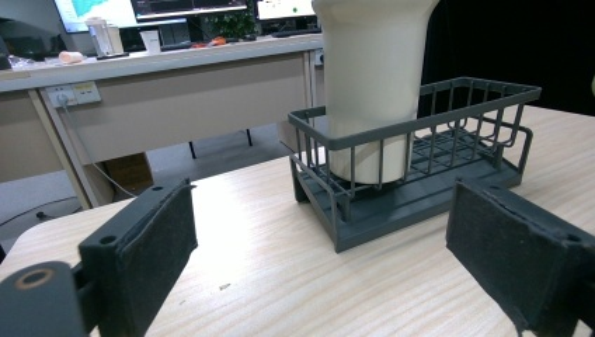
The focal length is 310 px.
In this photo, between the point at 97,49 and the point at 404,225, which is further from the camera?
the point at 97,49

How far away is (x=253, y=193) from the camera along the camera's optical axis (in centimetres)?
37.3

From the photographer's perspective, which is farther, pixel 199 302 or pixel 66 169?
pixel 66 169

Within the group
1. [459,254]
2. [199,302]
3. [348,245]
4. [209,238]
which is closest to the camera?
[459,254]

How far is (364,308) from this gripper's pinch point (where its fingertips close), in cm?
13.8

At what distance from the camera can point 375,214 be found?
0.920 ft

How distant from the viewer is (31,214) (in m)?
1.611

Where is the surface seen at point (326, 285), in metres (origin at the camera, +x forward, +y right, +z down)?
(0.233, 0.022, 0.090)

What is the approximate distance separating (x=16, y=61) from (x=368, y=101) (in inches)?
71.77

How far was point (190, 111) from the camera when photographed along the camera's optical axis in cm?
142.5

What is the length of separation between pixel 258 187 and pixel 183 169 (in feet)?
5.643

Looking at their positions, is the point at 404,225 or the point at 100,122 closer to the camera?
the point at 404,225

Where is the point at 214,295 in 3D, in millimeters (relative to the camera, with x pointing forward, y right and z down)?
(233, -64, 98)

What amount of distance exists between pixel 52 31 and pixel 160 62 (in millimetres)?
3405

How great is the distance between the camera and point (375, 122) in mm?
240

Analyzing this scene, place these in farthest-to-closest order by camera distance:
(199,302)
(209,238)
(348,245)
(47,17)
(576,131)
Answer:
(47,17) → (576,131) → (209,238) → (348,245) → (199,302)

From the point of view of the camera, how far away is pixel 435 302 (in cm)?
21.0

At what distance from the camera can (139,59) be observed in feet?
4.089

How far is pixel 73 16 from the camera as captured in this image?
338.4 cm

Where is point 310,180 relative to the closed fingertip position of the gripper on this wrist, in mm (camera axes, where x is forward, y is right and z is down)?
(197, 4, 5)

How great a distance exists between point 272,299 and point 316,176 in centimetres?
10.6

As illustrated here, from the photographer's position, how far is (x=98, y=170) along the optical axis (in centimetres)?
147.7

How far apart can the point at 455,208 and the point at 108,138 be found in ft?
5.001

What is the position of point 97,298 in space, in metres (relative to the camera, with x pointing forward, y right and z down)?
(0.061, -0.040, 0.026)

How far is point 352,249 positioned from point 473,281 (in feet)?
0.306

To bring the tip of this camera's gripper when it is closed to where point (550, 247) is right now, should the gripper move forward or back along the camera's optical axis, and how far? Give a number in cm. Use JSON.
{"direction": "back", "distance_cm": 5.3}

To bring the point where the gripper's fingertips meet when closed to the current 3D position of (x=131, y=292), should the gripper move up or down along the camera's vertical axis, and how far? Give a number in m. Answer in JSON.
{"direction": "down", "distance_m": 0.018}
